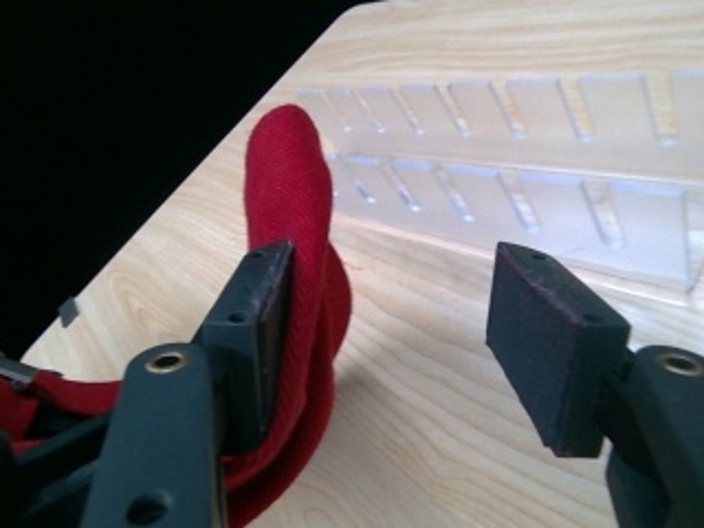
distance camera to pixel (625, 135): 0.234 metres
lens-to-pixel (113, 278) distance: 0.513 metres
camera range to pixel (82, 357): 0.449 metres
estimated depth of pixel (526, 379): 0.090 metres
straight-line distance pixel (82, 357) to pixel (625, 135): 0.469 metres
d(pixel (441, 36), pixel (487, 227)): 0.285 metres
